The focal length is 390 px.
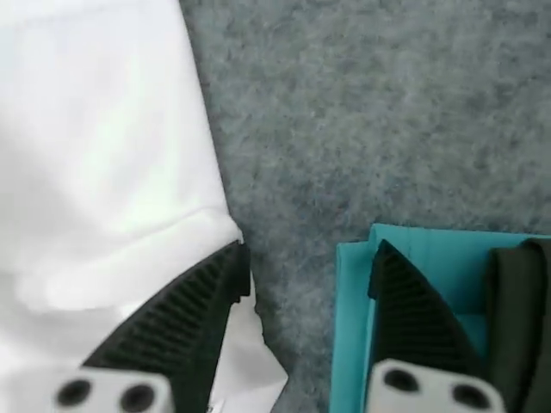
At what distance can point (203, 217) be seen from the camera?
12.4 cm

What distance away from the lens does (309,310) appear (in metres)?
0.133

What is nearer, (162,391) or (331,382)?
(162,391)

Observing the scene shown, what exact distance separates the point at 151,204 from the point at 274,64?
0.188ft

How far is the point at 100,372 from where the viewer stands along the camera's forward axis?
7.7 cm

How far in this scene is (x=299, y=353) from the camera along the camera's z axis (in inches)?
5.39

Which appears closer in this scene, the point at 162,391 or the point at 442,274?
the point at 162,391

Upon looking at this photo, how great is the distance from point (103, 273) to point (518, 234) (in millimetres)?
133

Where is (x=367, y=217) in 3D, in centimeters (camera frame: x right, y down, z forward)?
(3.2, 0.5, 12.6)

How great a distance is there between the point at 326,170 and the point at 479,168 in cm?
4.9

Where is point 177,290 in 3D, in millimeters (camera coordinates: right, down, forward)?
(-24, 23, 103)

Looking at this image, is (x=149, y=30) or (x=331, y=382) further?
(x=331, y=382)

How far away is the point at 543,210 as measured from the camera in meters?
0.128

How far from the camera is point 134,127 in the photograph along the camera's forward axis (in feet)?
0.387

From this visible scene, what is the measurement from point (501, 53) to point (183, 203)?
10.6 cm

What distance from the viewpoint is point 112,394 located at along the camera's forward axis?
0.071 metres

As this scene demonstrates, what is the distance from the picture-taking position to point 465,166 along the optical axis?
0.124 m
